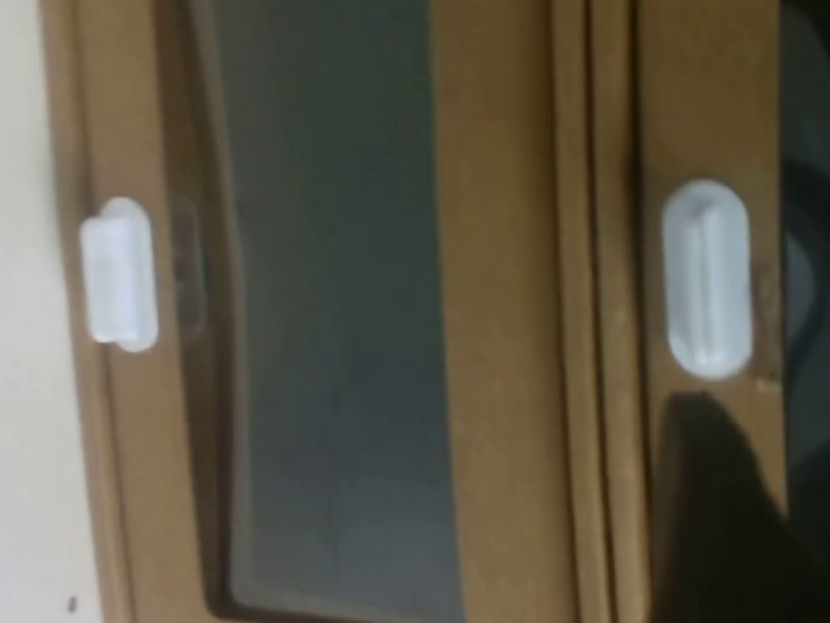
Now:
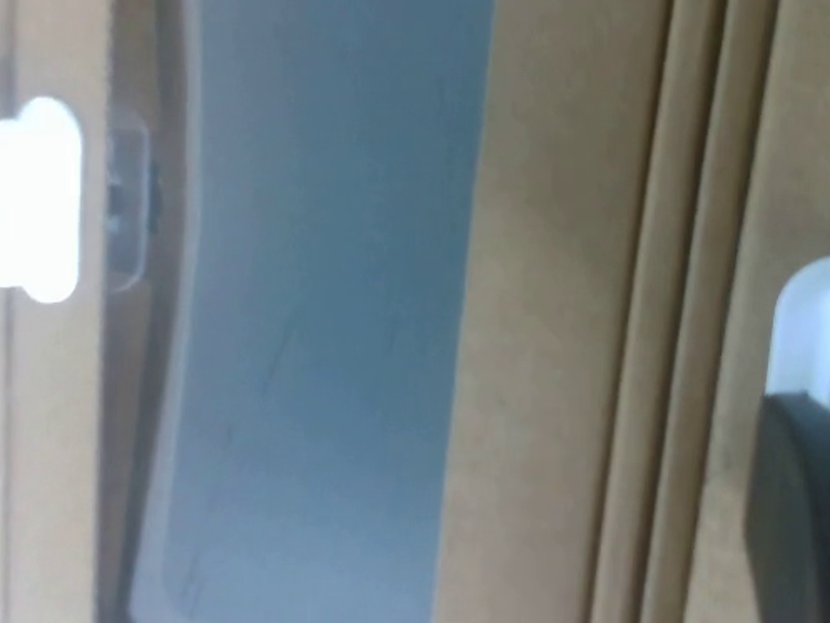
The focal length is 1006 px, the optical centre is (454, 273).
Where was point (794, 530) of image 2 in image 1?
on the gripper
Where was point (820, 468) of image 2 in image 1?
on the gripper
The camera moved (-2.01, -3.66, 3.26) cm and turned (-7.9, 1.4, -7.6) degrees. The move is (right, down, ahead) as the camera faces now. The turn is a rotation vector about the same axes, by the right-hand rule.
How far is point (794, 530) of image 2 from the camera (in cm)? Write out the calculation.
In image 1: it moves with the camera, so can't triangulate
Estimated depth ~ 9.5 cm
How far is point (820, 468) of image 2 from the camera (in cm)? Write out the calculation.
In image 1: it moves with the camera, so can't triangulate
Estimated depth ~ 9.4 cm
